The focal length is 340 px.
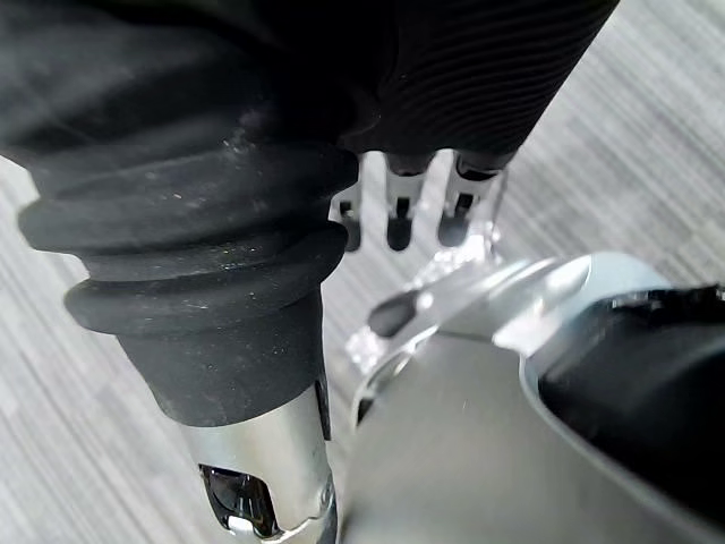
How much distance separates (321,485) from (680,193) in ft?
2.474

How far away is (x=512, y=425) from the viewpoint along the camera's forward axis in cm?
14.3

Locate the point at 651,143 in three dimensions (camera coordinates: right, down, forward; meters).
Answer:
(0.496, -0.239, 0.570)

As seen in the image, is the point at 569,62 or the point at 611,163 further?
the point at 611,163

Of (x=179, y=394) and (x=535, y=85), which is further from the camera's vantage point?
(x=535, y=85)

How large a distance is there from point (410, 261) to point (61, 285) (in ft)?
2.125

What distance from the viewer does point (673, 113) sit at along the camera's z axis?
0.570m

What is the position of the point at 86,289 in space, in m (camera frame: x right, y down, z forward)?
(-0.044, 0.000, 0.057)

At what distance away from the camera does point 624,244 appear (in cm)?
56.7

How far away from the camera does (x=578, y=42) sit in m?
0.083

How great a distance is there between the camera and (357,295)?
0.589 m

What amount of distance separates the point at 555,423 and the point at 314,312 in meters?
0.114

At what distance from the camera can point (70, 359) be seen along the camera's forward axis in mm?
632

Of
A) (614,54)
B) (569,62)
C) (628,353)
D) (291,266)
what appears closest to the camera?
(291,266)

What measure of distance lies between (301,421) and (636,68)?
0.784 m

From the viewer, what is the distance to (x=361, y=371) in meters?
0.587

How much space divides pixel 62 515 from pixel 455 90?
90.7cm

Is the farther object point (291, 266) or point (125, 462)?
point (125, 462)

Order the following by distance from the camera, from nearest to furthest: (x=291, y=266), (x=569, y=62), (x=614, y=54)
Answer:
(x=291, y=266)
(x=569, y=62)
(x=614, y=54)

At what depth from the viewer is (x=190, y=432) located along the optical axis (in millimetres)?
70

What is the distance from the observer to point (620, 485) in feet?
0.334

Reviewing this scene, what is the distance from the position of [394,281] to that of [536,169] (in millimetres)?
301

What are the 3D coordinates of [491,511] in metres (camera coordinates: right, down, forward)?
(0.046, 0.076, 0.117)
